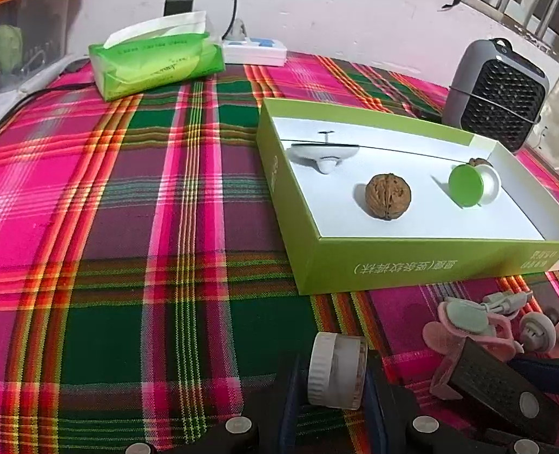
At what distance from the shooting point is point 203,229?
0.559 ft

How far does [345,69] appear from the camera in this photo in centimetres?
48.3

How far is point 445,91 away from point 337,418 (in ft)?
2.094

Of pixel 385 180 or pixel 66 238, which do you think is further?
pixel 385 180

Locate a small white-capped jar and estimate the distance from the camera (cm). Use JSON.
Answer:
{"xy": [337, 369], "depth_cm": 10.1}

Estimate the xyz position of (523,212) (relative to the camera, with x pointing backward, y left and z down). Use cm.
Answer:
(-25.1, -22.4, -2.1)

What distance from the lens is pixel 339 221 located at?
18.9 cm

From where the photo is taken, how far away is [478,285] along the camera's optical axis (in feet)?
0.561

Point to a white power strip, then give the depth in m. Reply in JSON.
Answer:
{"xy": [257, 50], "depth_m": 0.402}

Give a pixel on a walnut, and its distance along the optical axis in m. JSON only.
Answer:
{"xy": [388, 196], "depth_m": 0.184}

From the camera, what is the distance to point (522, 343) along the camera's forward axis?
136mm

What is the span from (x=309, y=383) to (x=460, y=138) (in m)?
0.271

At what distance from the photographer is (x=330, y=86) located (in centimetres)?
39.0

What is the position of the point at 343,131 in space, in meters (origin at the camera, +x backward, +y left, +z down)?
(-0.252, -0.048, -0.076)

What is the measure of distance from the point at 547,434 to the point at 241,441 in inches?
4.94

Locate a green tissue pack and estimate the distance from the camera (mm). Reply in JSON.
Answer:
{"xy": [157, 57], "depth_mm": 295}

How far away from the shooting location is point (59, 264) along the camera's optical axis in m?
0.141

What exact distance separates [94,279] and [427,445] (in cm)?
14.8

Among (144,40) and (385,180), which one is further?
(144,40)

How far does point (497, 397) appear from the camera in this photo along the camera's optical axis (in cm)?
9.7

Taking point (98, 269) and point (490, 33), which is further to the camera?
point (490, 33)

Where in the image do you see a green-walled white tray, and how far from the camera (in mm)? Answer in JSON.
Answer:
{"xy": [417, 265], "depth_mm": 146}
